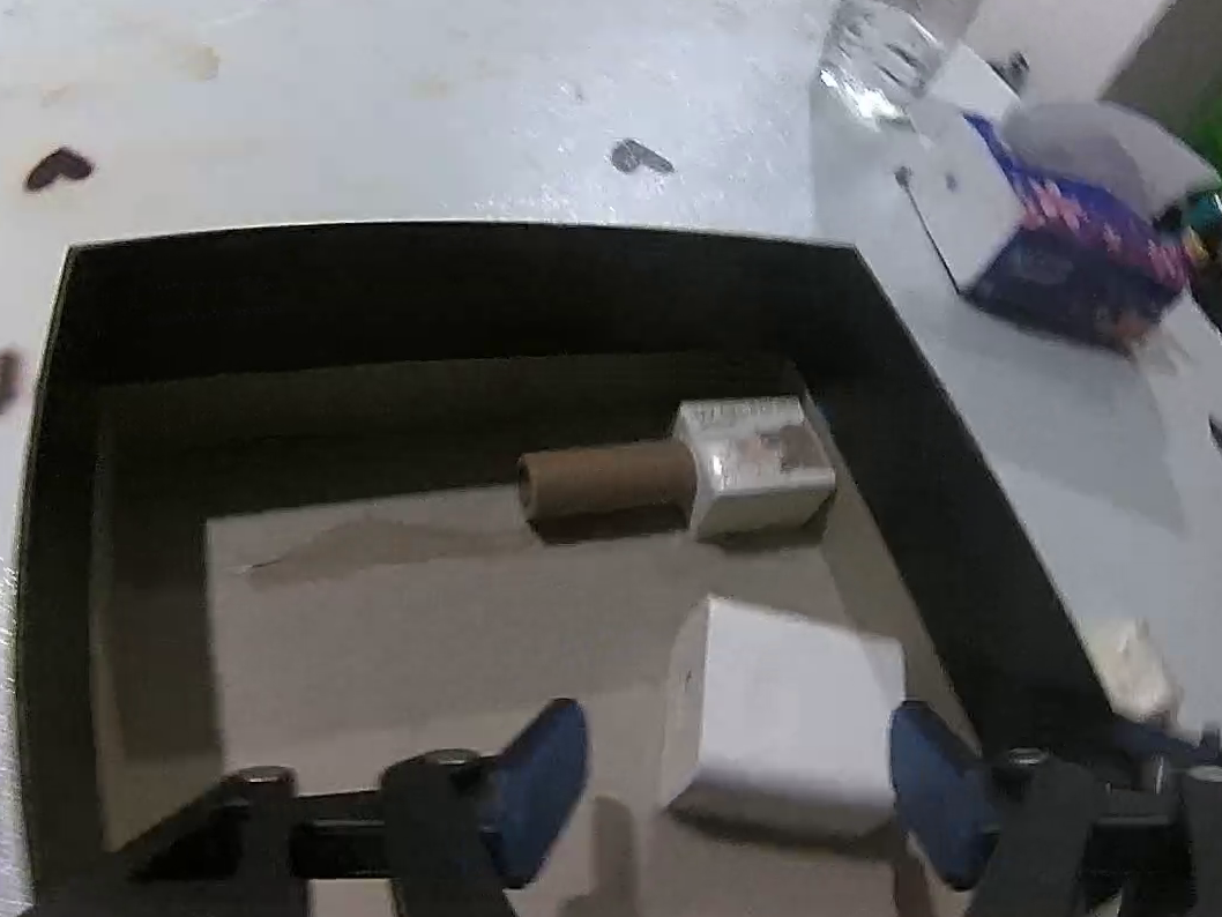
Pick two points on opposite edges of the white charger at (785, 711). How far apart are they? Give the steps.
Actual size ≈ 5.0 cm
Opposite edges: (765, 830), (803, 616)
Size in the image = √((803 - 765)² + (830 - 616)²) = 217 px
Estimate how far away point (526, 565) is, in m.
0.21
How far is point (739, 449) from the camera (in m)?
0.23
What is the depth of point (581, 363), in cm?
22.4
